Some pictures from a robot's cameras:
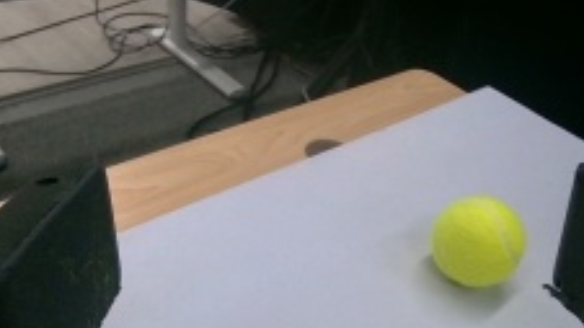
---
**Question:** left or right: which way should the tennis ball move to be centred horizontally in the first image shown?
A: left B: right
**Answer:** A

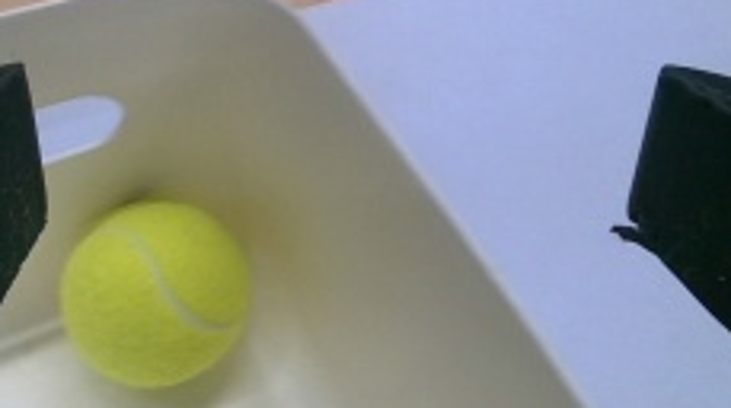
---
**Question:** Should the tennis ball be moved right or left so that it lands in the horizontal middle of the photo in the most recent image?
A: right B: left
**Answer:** A

